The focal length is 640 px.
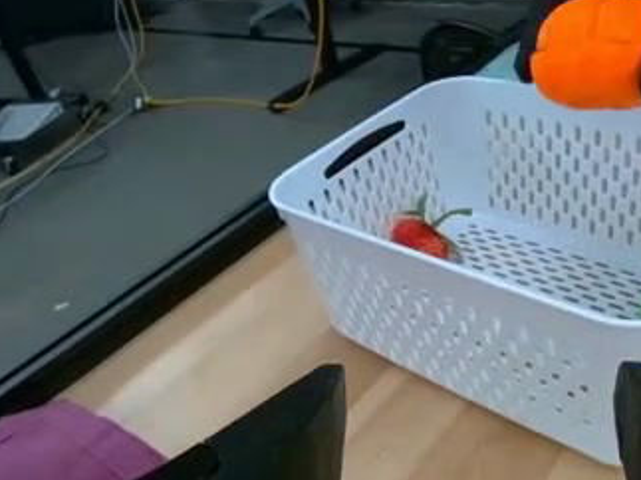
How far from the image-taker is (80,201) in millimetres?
2633

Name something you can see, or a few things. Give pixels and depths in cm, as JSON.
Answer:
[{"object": "strawberry", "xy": [421, 233], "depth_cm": 34.5}]

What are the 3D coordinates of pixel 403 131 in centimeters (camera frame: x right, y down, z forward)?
(4.7, -6.0, 36.0)

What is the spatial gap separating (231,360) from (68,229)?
2267mm

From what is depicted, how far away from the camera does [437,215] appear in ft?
1.288

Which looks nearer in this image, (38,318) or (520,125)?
(520,125)

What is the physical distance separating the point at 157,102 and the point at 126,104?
20.0cm

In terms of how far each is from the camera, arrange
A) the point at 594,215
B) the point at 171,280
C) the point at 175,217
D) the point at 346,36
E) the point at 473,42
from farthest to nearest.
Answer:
the point at 346,36
the point at 175,217
the point at 473,42
the point at 171,280
the point at 594,215

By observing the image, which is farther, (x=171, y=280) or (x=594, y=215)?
(x=171, y=280)

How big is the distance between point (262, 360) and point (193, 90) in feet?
10.624

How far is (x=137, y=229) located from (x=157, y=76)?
1671mm

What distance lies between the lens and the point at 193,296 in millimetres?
404

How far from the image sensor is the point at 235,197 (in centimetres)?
234.7

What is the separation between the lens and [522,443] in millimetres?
252

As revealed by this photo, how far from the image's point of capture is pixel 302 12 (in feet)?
13.028

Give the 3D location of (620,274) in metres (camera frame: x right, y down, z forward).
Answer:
(0.157, 0.018, 0.318)

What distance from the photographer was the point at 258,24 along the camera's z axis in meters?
4.002

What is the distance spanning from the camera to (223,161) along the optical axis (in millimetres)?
2627
